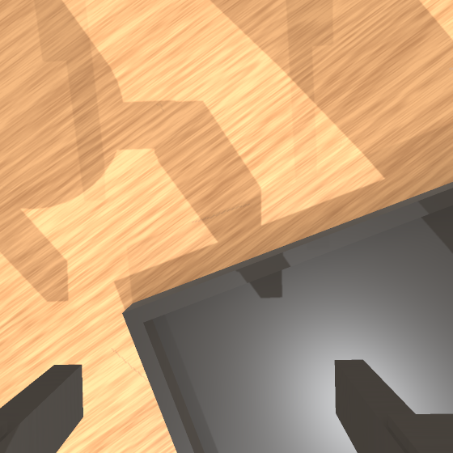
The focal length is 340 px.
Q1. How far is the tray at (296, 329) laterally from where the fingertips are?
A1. Approximately 4.3 cm right.

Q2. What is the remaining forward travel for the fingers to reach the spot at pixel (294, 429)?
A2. 5.1 cm forward.

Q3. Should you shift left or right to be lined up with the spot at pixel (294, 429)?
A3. That's right.

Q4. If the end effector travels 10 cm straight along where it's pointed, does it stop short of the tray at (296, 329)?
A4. No

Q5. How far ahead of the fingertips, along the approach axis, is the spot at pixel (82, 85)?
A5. Around 4.8 cm forward.

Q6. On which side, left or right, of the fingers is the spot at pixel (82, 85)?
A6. Left, that's it.

